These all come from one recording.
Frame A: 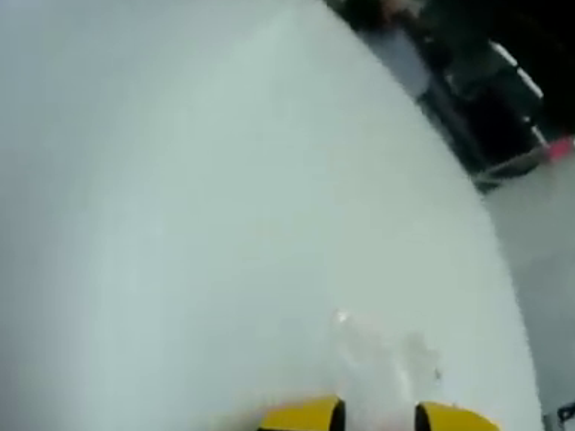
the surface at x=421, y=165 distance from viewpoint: 14.8 in
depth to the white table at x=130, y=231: 3.8 in
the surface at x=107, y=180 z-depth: 3.9 in
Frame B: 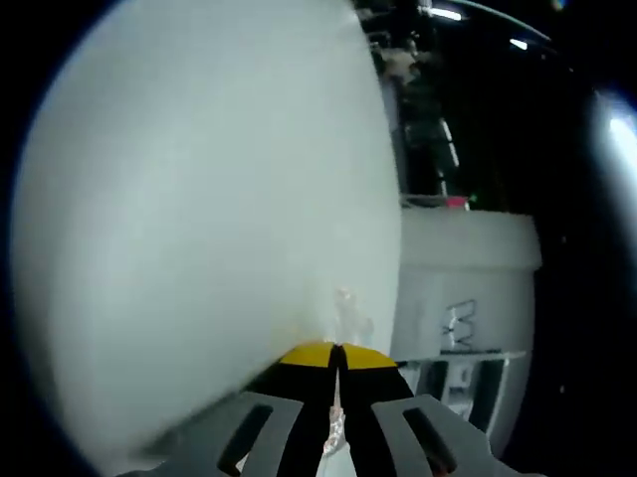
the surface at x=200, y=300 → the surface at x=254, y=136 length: 2.2 in
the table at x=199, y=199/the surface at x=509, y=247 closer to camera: the table at x=199, y=199
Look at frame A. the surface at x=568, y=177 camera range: 68.8 in
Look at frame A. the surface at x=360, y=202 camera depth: 8.4 in
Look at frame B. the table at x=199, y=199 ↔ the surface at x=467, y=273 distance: 109.2 in
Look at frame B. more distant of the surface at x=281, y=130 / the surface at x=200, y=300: the surface at x=281, y=130
